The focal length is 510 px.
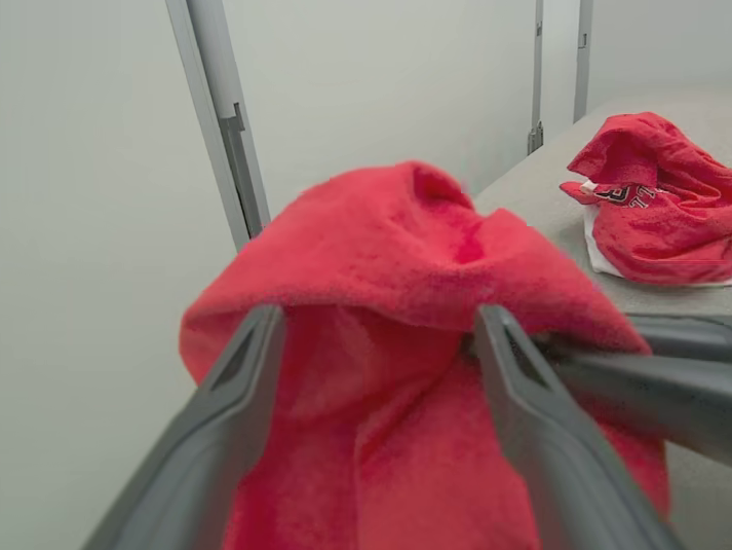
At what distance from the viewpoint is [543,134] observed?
1.60 meters

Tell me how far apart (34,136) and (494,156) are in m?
1.08

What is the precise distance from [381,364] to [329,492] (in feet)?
0.13

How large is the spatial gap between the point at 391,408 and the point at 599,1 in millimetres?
1581

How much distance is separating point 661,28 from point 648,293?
1202 mm

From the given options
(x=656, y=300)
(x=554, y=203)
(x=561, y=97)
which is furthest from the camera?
(x=561, y=97)

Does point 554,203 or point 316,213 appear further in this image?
point 554,203

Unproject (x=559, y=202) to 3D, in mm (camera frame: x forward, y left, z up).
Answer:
(564, -220, 84)

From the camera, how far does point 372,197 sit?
119 millimetres

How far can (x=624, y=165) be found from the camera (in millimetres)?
408

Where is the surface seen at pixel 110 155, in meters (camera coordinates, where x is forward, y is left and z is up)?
(0.517, 0.257, 0.120)

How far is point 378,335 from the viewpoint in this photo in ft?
0.41

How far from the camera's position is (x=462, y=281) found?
4.28 inches

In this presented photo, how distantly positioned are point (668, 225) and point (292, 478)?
35.1 centimetres

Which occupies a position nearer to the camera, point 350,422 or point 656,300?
point 350,422

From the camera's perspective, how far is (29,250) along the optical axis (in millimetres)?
471

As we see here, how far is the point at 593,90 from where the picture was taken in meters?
1.48

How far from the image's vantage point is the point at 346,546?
13.3 cm

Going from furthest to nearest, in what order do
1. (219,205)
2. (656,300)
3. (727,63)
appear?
(727,63) → (219,205) → (656,300)

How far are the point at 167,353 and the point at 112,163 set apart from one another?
0.734 feet

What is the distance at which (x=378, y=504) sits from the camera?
0.425 feet

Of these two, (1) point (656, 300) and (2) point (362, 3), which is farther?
(2) point (362, 3)

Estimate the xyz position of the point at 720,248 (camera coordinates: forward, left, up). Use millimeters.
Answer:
(361, -267, 20)
